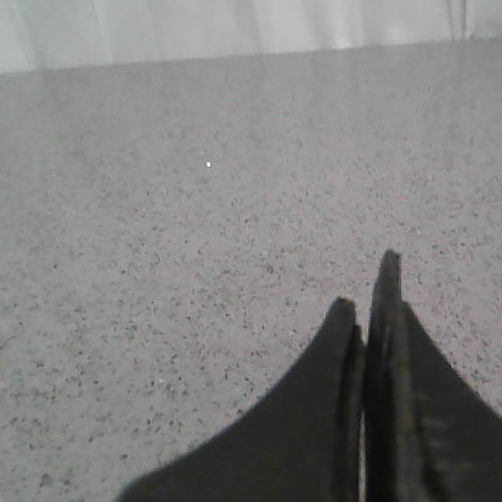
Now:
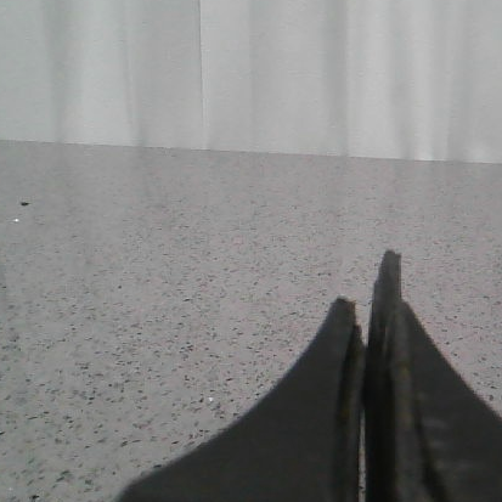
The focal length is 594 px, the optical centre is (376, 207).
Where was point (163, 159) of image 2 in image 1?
[68, 86]
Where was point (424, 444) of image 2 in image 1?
on the gripper
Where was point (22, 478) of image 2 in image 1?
[9, 488]
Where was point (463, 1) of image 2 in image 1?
out of view
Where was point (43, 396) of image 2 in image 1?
[8, 402]
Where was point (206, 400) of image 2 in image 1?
[156, 382]
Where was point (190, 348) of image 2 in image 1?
[134, 327]
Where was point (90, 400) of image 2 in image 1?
[52, 399]
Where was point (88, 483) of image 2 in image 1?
[66, 483]
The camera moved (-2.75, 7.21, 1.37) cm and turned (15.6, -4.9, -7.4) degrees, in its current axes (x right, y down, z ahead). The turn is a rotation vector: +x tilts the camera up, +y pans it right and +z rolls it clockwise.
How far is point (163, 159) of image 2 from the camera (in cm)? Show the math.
Same point in image 1: (68, 86)
Lens distortion: small
Without the rotation = (68, 86) rotated by (-15.6, 4.9, 7.4) degrees = (143, 218)
Disparity in y = 218 - 159 = 59 px
Pixels from centre = 218 - 207 = 11 px
Depth = (focal length × move down - pixels from centre × move ahead) / disparity = (594 × 7.21 - 11 × 1.37) / 59 = (4282.74 - 15.07) / 59 = 4267.67 / 59 = 72.3 cm
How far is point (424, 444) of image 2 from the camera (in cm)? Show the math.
Same point in image 1: it moves with the camera, so can't triangulate
Depth by eye ≈ 7.1 cm
